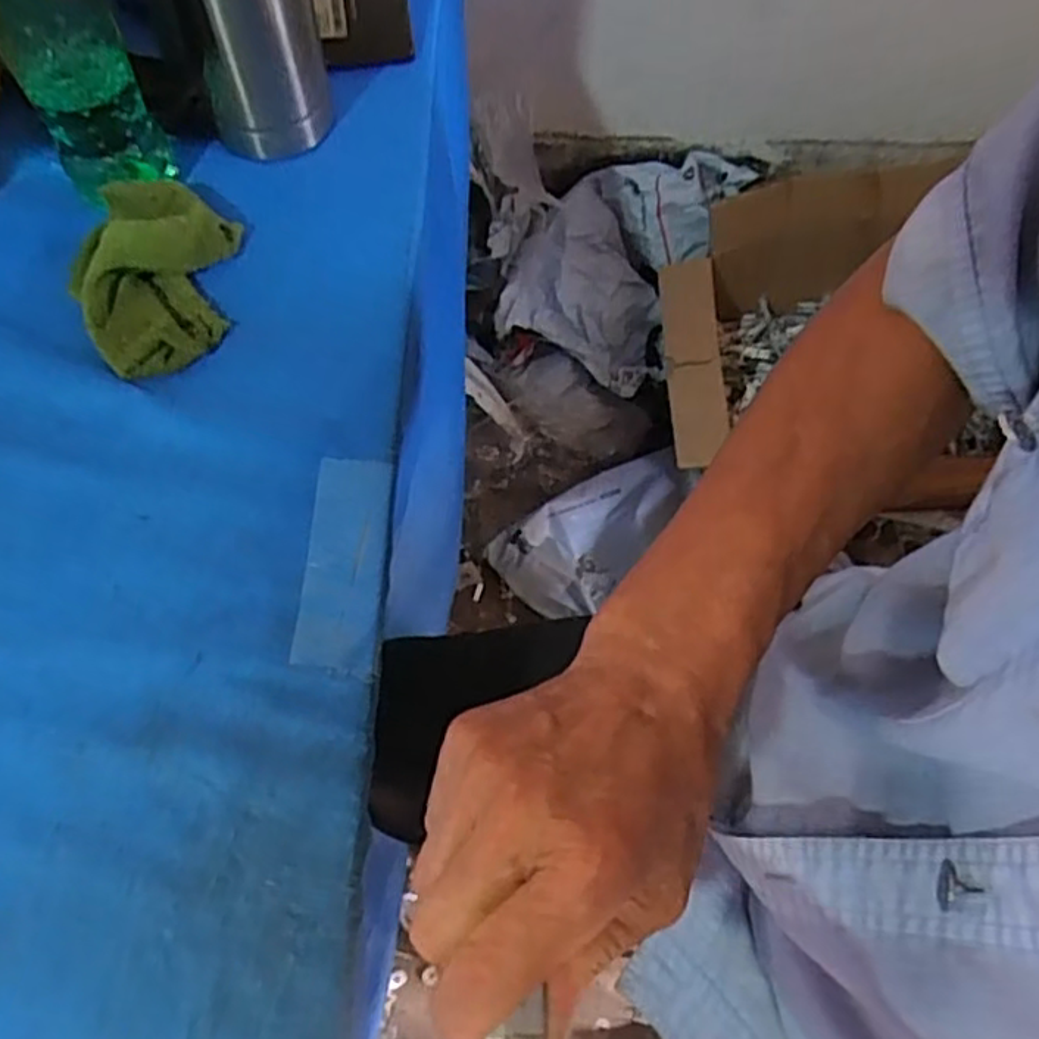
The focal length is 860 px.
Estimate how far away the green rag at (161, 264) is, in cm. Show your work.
Opposite edges: (156, 179), (156, 377)
Real span ~ 11.2 cm
Span in pixels = 377 - 179 = 198 px
Distance = focal length * real span / span in pixels = 860 * 11.2 / 198 = 48.6 cm
